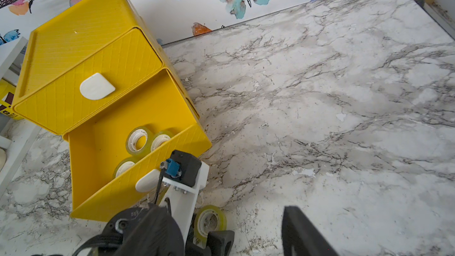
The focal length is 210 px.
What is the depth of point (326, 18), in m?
0.490
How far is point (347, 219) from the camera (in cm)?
28.0
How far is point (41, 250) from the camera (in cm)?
39.6
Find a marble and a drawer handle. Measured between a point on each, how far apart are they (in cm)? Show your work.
Marble: pixel (359, 124), depth: about 34.0 cm
Drawer handle: pixel (95, 87), depth: about 28.9 cm
Difference in the image plane: about 39.6 cm
Depth difference = 34.0 - 28.9 = 5.1 cm
Distance = sqrt(difference in the image plane^2 + depth difference^2) = sqrt(39.6^2 + 5.1^2) = 39.9 cm
